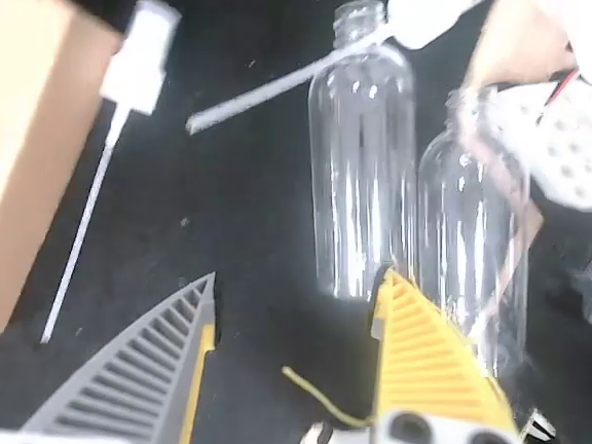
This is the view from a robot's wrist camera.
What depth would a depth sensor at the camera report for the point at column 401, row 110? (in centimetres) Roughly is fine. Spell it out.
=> twenty-one centimetres
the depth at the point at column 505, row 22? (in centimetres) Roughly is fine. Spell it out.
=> twenty-one centimetres
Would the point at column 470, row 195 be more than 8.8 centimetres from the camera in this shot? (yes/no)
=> yes
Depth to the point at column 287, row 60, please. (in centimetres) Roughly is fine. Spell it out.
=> twenty-two centimetres
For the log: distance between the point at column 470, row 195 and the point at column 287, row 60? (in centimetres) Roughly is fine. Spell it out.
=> ten centimetres
